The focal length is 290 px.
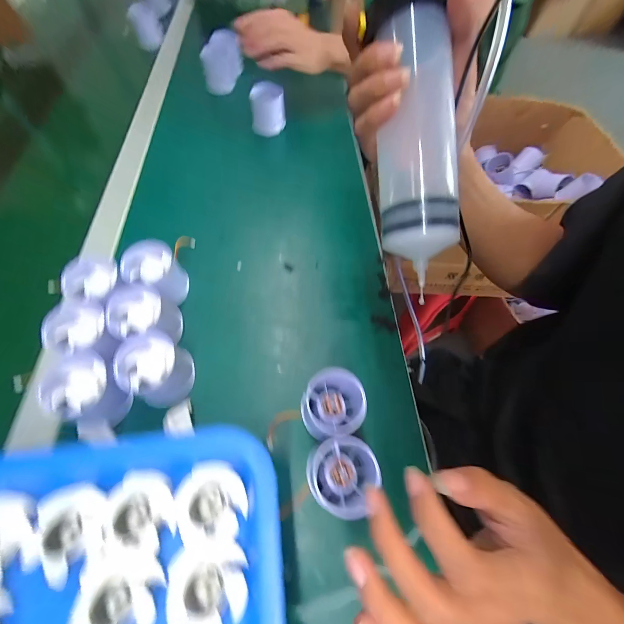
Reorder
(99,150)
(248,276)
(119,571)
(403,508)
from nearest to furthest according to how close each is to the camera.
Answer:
(119,571) < (403,508) < (248,276) < (99,150)

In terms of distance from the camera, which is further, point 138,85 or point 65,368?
point 138,85

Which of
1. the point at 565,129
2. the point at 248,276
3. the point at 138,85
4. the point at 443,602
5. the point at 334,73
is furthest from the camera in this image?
the point at 138,85

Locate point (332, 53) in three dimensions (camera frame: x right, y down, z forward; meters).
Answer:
(0.033, -0.423, 0.468)

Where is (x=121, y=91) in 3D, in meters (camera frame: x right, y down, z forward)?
(-0.833, -0.963, 1.251)

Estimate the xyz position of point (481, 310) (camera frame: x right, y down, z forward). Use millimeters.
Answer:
(537, -5, 910)

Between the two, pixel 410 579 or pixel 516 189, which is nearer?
pixel 410 579

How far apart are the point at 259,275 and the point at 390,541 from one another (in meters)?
0.296

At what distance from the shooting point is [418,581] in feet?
0.442

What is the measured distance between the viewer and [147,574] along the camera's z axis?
169mm

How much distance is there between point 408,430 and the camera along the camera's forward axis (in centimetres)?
30.0

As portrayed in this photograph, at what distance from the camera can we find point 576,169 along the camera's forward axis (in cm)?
67.3

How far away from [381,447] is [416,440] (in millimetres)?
38

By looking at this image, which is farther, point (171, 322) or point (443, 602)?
point (171, 322)

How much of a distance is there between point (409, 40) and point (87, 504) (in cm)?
37.7

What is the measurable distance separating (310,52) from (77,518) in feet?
2.058

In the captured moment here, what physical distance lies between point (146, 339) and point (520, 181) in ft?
2.684

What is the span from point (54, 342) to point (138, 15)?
2.607 ft

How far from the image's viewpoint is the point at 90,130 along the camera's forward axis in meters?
0.805

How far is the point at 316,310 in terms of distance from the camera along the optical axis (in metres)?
0.338

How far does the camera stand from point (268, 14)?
408 millimetres

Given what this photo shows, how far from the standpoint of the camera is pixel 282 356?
1.060ft

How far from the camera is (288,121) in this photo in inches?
21.15
